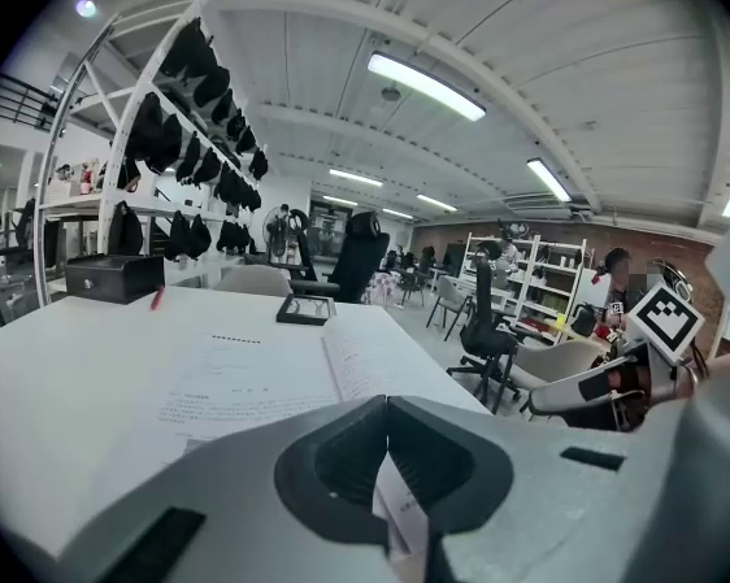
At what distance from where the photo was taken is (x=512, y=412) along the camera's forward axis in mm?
1067

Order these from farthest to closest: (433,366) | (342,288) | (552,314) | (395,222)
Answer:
(395,222)
(552,314)
(342,288)
(433,366)

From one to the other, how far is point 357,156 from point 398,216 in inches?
79.41

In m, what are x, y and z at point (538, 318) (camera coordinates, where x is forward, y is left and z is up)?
(2.963, -3.361, -0.507)

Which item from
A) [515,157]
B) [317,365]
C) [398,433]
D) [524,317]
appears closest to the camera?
[398,433]

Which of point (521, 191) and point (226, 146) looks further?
point (521, 191)

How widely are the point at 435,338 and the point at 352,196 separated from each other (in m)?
4.287

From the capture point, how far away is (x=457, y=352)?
1.977 m

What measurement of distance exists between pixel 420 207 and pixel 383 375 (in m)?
5.752

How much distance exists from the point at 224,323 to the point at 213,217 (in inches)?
54.15

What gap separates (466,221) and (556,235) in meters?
2.387

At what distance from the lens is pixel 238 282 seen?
2.209 feet

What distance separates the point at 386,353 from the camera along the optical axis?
0.945 feet

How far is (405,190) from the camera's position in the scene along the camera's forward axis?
4.754 m

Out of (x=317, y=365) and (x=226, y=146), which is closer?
(x=317, y=365)

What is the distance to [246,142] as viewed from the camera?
127.1 cm

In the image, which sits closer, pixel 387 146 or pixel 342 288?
pixel 342 288

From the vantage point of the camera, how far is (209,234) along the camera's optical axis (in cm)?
102.8

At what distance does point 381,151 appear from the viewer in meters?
3.226

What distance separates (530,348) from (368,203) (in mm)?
5139

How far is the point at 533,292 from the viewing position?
3.087 m

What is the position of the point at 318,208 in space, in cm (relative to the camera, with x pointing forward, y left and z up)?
(458.7, 114.1, 203.2)

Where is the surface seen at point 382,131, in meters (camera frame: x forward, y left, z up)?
(2.641, -0.231, 2.556)
